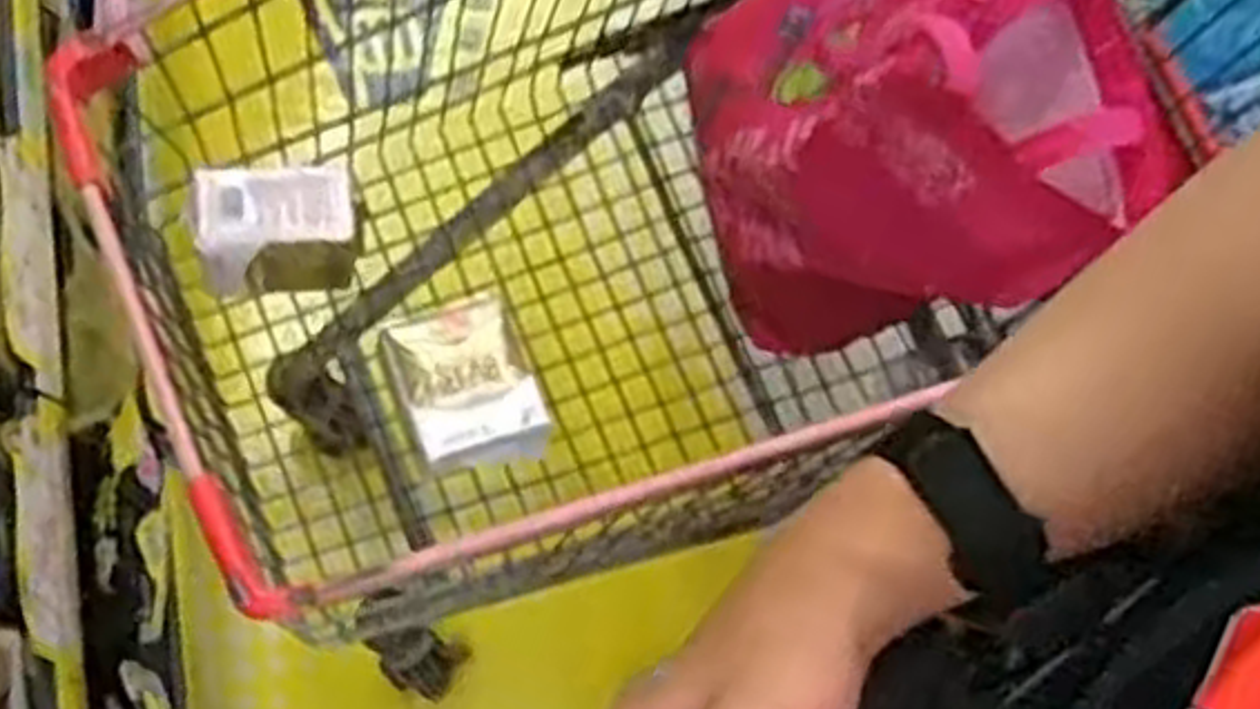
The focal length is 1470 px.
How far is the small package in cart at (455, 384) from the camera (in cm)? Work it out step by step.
Edge pixels: (446, 305), (503, 469)
Real size ≈ 12.1 cm
Size in pixels = √((503 - 446)² + (469 - 305)²) = 174 px
Depth = focal length · real size / size in pixels = 1470 · 12.1 / 174 = 102.2 cm
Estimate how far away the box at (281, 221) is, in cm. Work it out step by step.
Edge pixels: (184, 221), (358, 221)
Real size ≈ 12.1 cm
Size in pixels = 358 - 184 = 174 px
Depth = focal length · real size / size in pixels = 1470 · 12.1 / 174 = 102.2 cm
